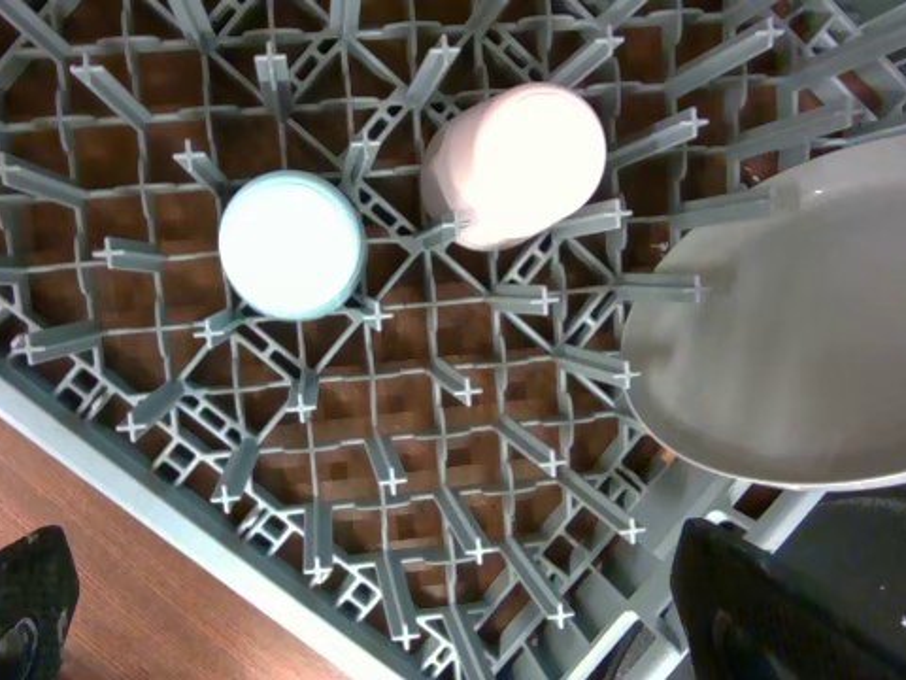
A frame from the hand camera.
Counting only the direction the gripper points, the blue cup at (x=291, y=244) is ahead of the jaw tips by 17 cm.
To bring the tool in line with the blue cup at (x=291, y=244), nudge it left.
